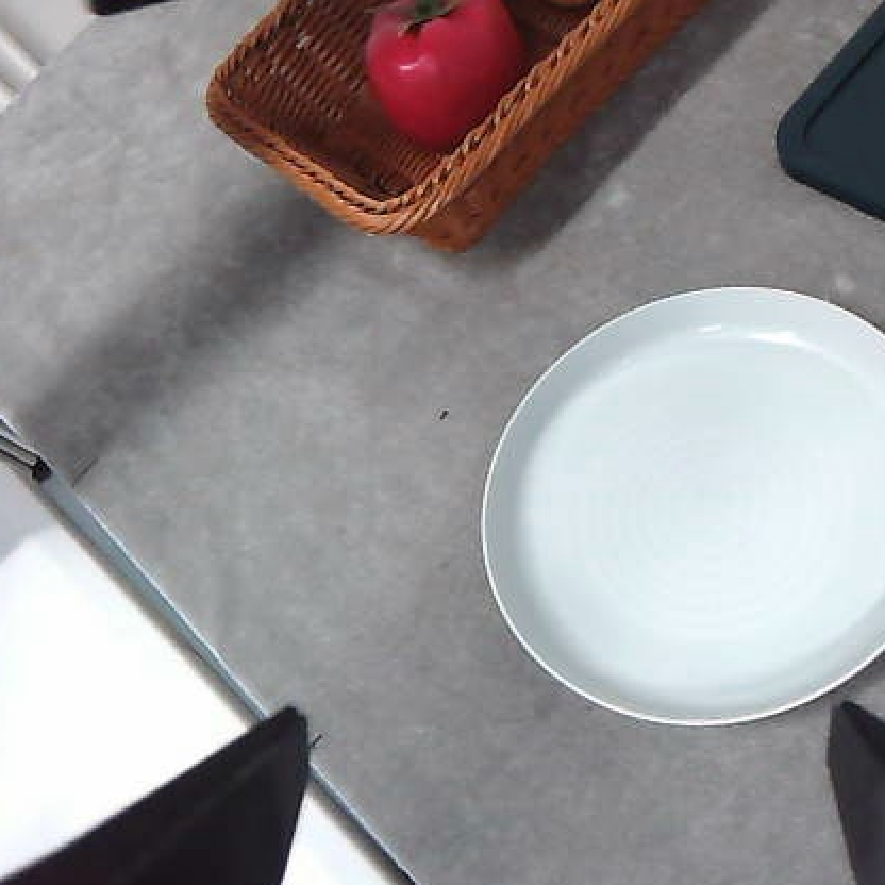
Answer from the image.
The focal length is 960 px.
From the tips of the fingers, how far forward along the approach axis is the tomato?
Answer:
38.9 cm
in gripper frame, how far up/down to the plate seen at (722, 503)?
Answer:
down 6.5 cm
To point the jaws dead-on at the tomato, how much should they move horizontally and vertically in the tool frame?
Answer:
left 5.9 cm; up 10.2 cm
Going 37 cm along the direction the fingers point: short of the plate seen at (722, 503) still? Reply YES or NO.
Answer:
NO
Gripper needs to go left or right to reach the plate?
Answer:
right
